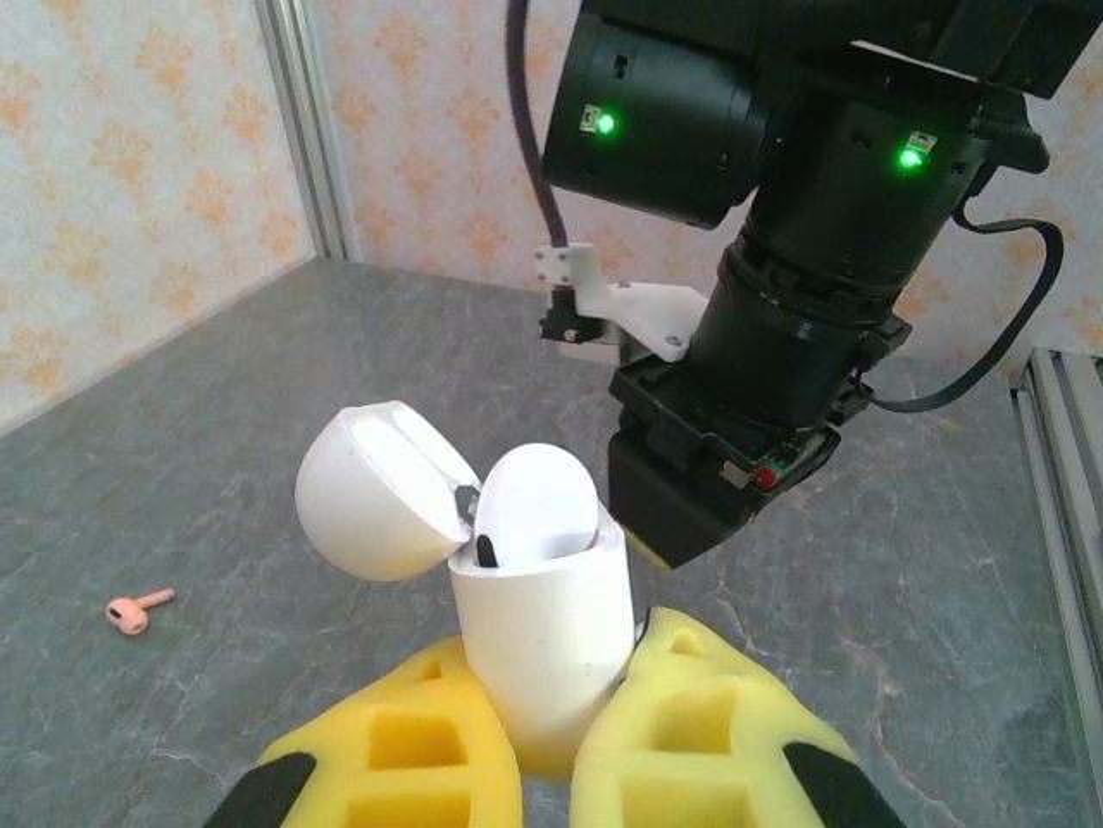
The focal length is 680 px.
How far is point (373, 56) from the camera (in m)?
0.672
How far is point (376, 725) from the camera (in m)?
0.067
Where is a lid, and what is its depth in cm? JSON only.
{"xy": [385, 490], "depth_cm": 6.9}
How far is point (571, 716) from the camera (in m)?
0.073
